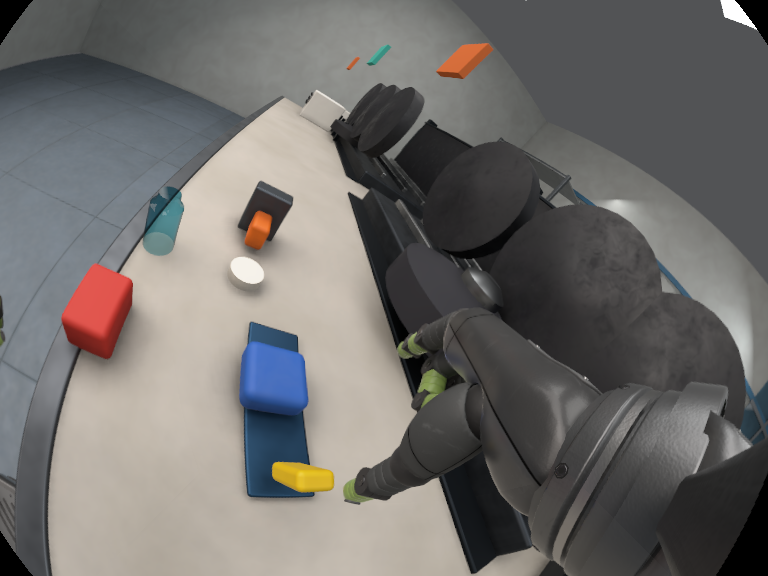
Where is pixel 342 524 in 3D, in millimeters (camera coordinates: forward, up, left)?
(235, -278, 49)

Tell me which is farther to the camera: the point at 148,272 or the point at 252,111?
the point at 252,111

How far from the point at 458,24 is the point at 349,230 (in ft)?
17.419

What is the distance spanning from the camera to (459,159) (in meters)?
0.925

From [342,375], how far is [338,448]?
0.411ft

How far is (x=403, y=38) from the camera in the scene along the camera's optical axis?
3.291 m

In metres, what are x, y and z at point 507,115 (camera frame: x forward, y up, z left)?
(4.630, 3.685, -2.638)

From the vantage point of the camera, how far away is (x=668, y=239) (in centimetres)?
244.2

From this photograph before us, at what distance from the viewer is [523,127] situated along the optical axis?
191.78 inches

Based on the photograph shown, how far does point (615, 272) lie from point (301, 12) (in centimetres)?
518.3

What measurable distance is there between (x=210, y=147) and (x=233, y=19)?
15.249ft

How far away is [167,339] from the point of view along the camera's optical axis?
0.255 m

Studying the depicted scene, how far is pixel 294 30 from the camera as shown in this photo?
2.828 meters

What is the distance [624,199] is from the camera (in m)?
3.154

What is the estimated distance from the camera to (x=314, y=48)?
123.98 inches

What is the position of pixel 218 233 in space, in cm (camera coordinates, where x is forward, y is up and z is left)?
(43.7, 10.1, 30.6)

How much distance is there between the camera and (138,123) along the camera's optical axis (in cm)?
162.1

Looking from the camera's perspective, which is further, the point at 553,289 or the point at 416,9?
the point at 416,9

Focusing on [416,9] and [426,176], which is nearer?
[426,176]

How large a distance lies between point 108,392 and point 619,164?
5.974 meters

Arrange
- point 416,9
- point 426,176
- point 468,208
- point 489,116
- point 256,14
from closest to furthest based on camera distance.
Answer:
point 468,208, point 426,176, point 256,14, point 416,9, point 489,116

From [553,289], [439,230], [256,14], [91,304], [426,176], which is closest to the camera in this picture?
[91,304]

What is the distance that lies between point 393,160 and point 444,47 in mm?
3397
